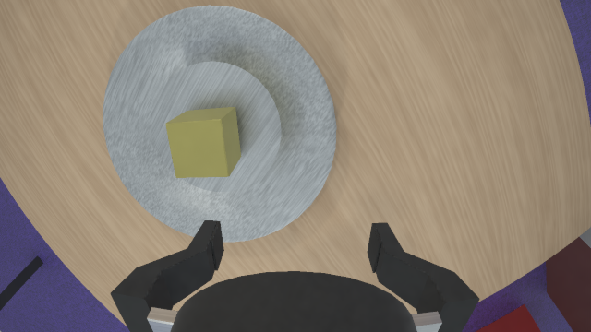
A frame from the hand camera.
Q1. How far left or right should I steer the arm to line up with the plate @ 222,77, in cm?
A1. left by 6.2

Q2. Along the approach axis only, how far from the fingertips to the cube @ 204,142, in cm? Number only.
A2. 9.1

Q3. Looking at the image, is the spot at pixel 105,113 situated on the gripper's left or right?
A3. left

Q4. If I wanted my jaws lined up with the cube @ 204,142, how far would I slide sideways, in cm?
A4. left by 6.7

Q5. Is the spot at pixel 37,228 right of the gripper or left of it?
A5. left

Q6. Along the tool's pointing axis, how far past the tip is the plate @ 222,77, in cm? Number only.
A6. 13.7

